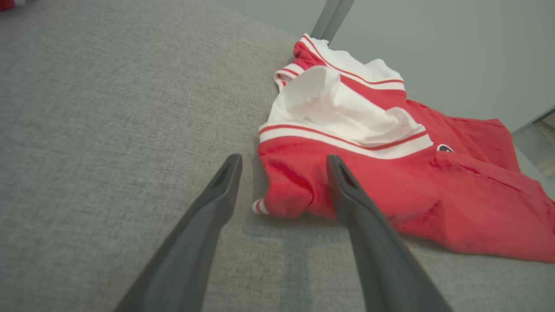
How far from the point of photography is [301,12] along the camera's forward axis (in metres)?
0.57

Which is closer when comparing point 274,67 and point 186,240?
point 186,240

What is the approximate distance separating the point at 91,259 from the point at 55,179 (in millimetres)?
39

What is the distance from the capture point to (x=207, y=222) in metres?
0.07

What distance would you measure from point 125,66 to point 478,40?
90.3cm

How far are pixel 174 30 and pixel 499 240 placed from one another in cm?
32.4

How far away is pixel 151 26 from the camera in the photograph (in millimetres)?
170

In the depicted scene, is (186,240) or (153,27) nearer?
(186,240)

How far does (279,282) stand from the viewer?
0.10 meters

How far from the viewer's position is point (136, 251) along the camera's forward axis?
8.4 cm

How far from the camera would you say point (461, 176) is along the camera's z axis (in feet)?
0.62

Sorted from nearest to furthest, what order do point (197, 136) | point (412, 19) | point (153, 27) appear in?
point (197, 136) → point (153, 27) → point (412, 19)

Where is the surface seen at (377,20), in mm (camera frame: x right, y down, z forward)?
(283, -363, 584)

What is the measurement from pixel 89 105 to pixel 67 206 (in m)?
0.06

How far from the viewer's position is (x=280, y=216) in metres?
0.12

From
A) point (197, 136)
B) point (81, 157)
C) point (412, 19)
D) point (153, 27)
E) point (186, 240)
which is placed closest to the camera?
point (186, 240)

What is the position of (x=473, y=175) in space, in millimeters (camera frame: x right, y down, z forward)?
(186, 24, 194)

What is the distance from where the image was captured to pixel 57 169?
0.290 ft

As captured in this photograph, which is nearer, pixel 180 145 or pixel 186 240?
pixel 186 240

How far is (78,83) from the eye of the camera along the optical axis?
11.5 cm

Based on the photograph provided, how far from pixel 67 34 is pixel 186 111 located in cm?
9.7

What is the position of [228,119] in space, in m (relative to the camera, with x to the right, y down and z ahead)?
(-0.032, -0.020, 0.141)

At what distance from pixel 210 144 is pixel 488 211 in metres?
0.23
